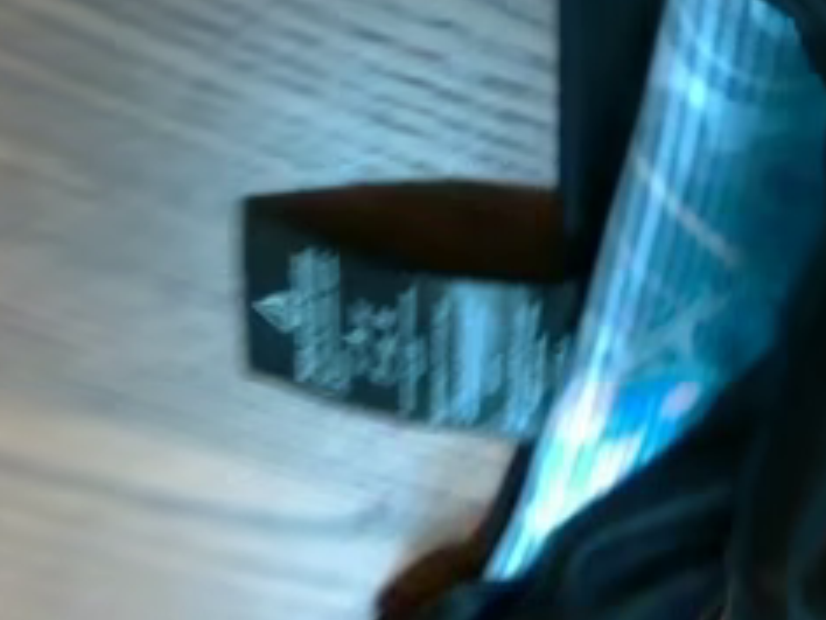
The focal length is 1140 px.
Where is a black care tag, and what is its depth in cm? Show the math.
Position in the image: (435, 345)
Edge pixels: (246, 297), (571, 316)
Size in the image = √((571 − 246)² + (316 − 297)²) = 326 px
Actual size ≈ 4.5 cm
Distance = focal length × actual size / size in the image = 1140 × 4.5 / 326 = 15.7 cm
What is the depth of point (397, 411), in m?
0.159
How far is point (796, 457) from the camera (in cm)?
11.7
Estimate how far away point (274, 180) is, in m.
0.144
